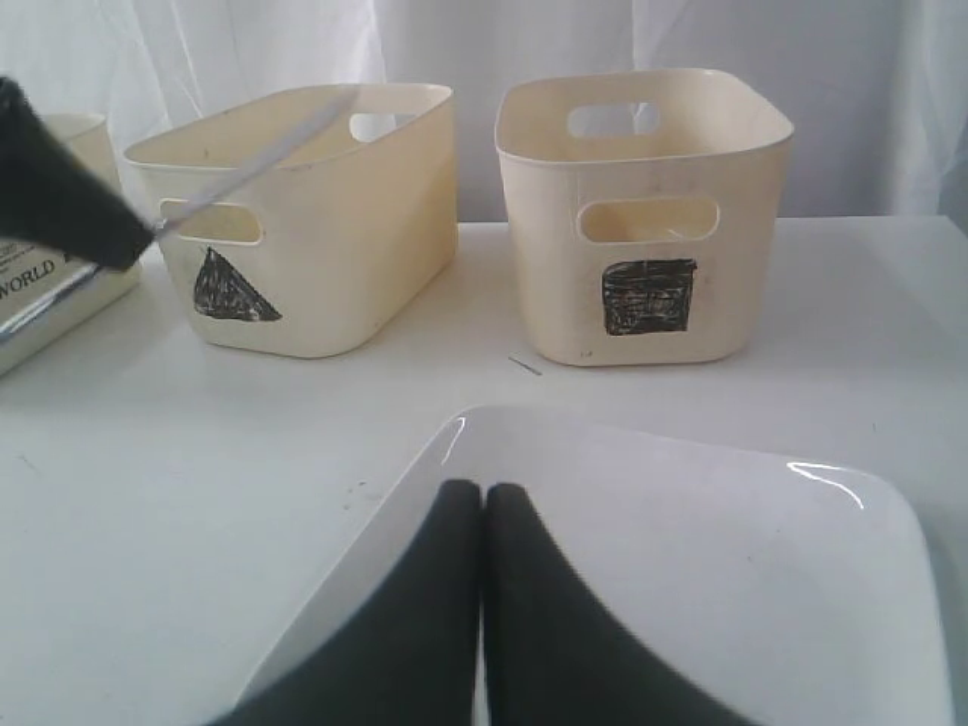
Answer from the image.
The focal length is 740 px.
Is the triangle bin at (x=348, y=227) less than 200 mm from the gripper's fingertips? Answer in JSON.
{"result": false}
